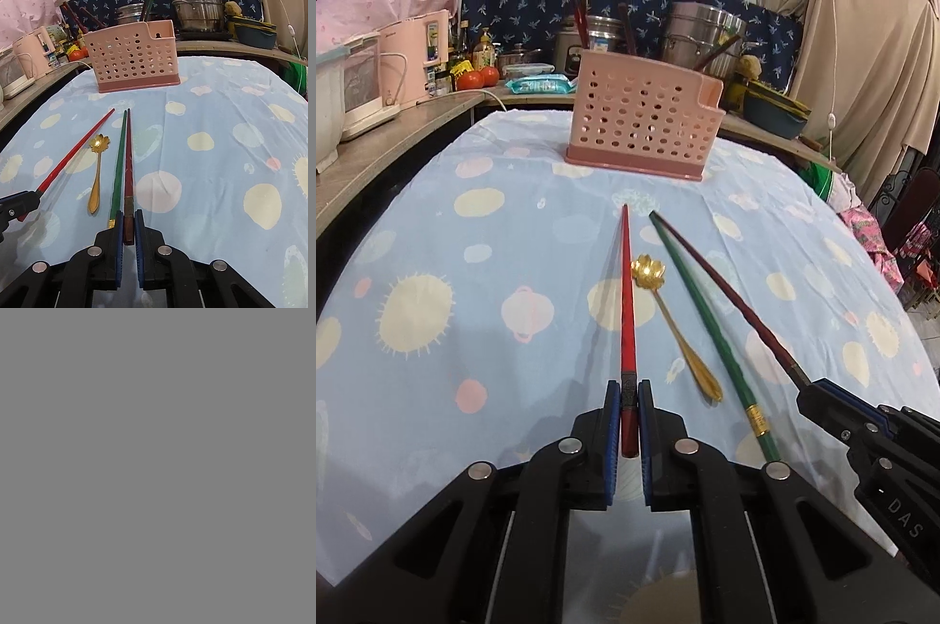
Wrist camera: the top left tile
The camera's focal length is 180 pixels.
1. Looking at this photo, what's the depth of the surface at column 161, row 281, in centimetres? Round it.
6
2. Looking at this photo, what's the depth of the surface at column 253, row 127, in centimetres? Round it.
22
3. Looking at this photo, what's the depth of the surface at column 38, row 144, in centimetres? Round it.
27
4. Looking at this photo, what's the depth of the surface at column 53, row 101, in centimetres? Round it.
41
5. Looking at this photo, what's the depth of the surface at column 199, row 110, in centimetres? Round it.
27
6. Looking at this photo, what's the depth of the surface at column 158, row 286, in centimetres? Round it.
6
